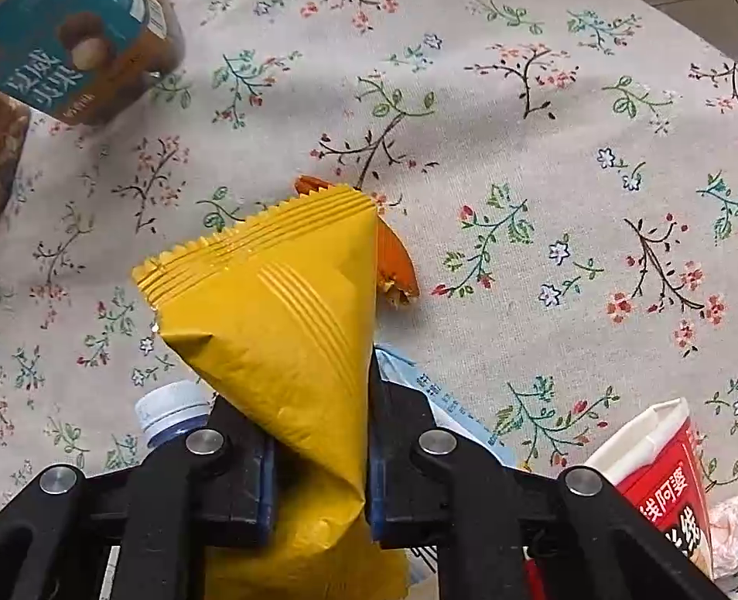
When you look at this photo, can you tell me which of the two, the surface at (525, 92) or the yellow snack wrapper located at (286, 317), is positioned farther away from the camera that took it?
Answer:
the surface at (525, 92)
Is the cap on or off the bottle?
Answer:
The cap is on the bottle.
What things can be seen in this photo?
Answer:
A yellow wrapper held in black gripper jaws, a bottle with a pale cap, a red and white package, a blue and white packet, an orange object, a teal-labelled container and a floral tablecloth.
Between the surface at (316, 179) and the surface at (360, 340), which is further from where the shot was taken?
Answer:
the surface at (316, 179)
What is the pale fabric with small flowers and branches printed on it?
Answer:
A floral tablecloth
